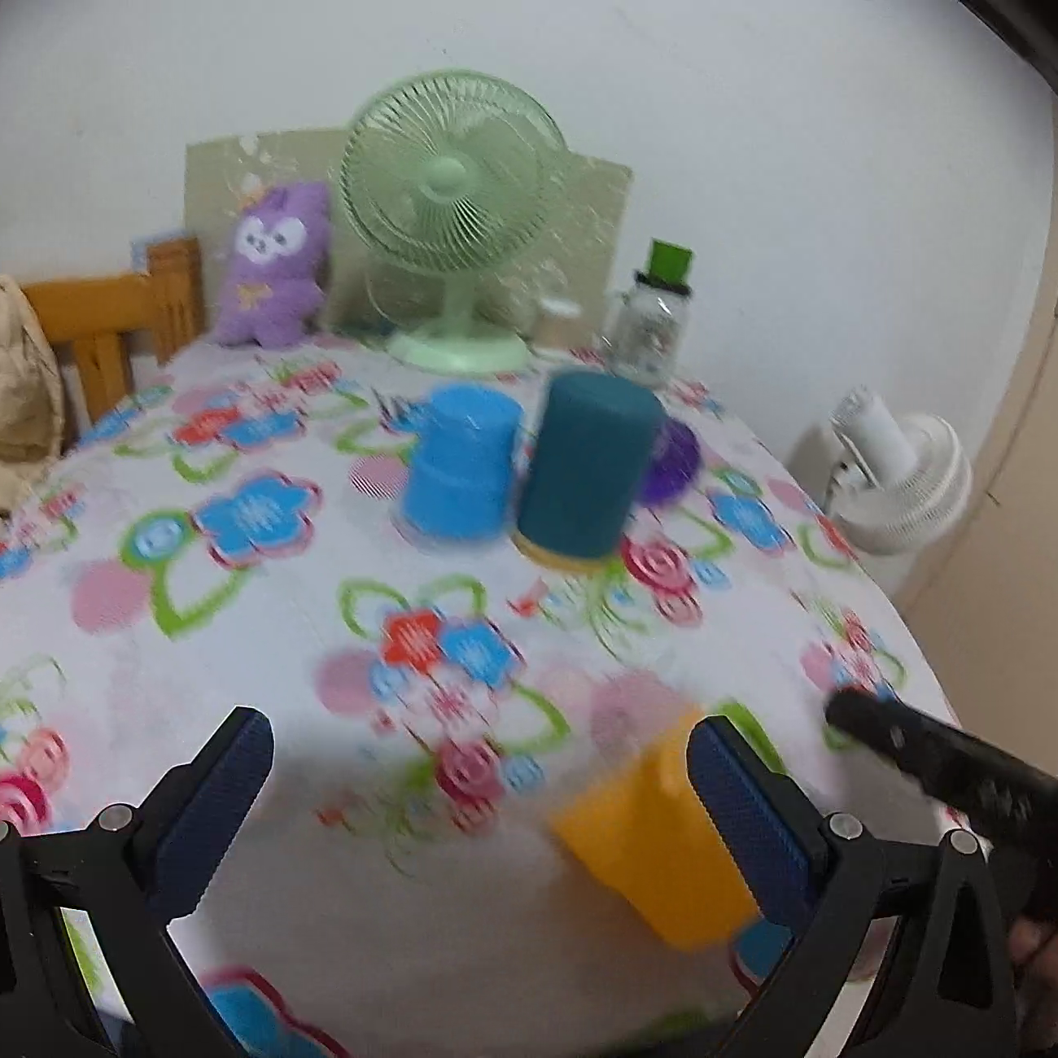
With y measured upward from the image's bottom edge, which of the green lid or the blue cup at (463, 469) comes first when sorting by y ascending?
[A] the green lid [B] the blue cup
[B]
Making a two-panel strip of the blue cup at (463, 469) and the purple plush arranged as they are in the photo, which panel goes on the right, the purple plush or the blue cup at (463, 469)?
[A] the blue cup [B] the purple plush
[A]
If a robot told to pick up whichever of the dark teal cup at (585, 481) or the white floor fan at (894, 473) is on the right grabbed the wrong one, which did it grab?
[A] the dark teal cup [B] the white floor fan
[A]
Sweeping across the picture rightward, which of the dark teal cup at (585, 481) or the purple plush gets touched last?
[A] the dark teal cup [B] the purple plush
[A]
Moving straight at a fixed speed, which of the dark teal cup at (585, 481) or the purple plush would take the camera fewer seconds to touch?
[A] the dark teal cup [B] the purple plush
[A]
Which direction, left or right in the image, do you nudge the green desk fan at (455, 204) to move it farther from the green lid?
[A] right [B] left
[B]
